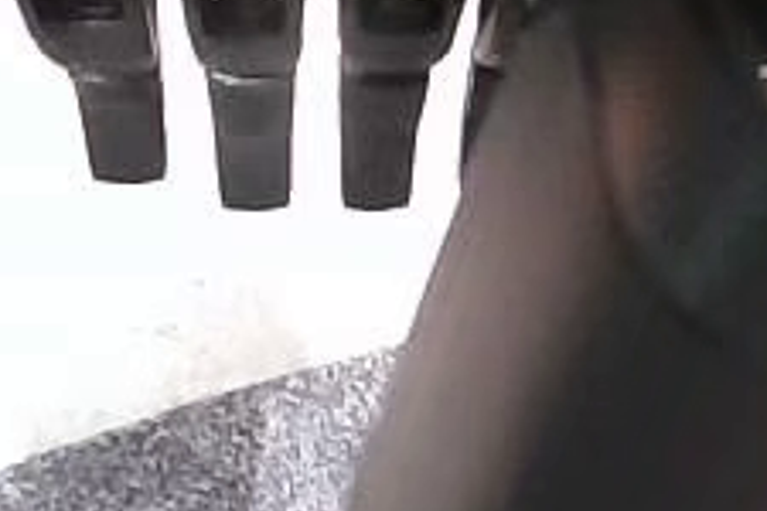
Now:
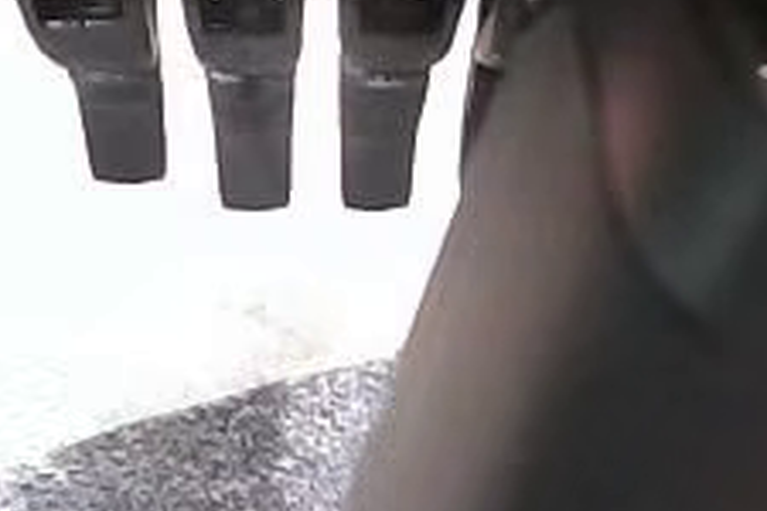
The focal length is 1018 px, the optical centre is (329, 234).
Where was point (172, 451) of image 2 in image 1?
[83, 479]
